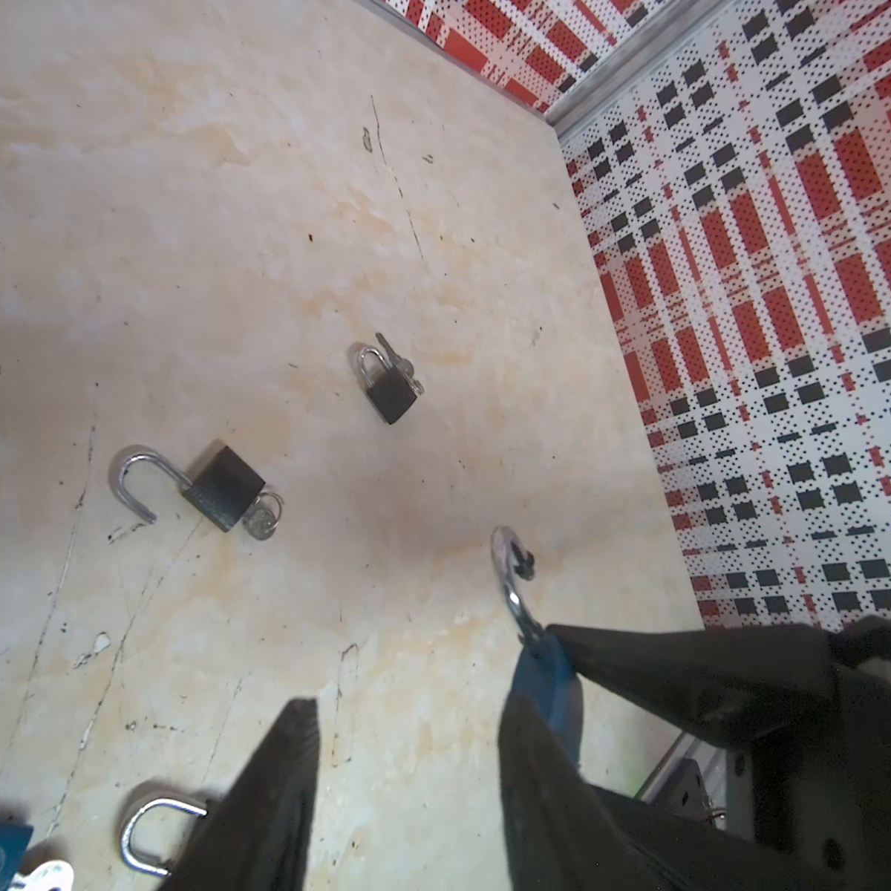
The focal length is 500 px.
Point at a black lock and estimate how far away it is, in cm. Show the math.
Pixel: (394, 391)
Endpoints: (362, 345), (409, 407)
Apparent span = sqrt((409 - 362)**2 + (407 - 345)**2) = 78 px
Actual span ~ 5.3 cm
Distance = focal length * actual span / apparent span = 500 * 5.3 / 78 = 34.0 cm
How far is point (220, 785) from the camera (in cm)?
23.0
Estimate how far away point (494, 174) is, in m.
0.551
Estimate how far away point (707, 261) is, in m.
0.636
